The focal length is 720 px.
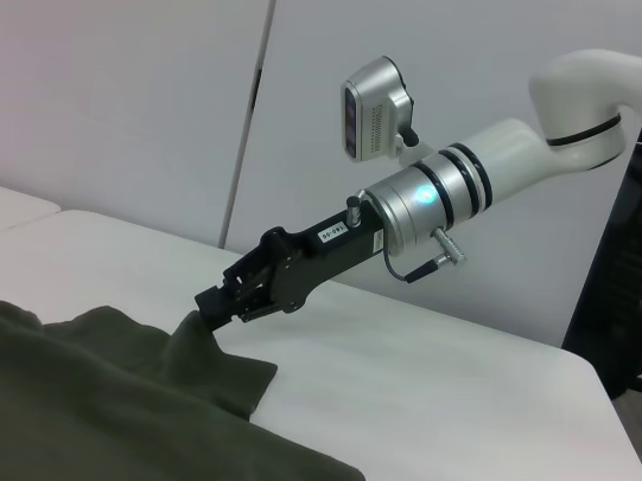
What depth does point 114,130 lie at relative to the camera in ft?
2.718

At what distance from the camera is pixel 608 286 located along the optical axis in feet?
6.801

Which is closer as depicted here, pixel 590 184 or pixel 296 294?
pixel 296 294

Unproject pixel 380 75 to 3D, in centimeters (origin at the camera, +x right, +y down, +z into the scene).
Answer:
(4.8, -13.4, 59.0)

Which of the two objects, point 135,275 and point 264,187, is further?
point 264,187

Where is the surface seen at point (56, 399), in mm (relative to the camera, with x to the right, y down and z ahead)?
(-156, 94, 421)

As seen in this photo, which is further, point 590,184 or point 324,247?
point 590,184

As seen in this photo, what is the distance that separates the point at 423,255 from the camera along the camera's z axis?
80.4 centimetres

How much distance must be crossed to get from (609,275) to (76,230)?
1.691m

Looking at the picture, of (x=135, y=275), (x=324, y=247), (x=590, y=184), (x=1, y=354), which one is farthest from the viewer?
(x=590, y=184)

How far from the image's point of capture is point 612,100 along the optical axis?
54.9 cm

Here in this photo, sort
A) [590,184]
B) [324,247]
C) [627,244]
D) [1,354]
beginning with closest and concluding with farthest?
1. [1,354]
2. [324,247]
3. [590,184]
4. [627,244]

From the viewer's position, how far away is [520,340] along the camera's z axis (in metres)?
0.768

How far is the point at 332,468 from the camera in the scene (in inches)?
16.34

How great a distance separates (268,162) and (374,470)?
1.429ft

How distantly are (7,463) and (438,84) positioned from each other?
56.0 cm

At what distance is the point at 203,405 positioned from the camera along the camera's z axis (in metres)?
0.435

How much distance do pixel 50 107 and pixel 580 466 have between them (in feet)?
2.188

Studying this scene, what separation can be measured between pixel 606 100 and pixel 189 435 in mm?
385

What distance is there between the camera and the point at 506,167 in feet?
1.882

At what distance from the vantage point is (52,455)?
1.230 feet

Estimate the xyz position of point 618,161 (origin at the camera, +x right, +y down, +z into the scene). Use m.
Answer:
(0.306, -0.081, 0.766)

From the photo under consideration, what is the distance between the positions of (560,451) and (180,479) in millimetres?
296
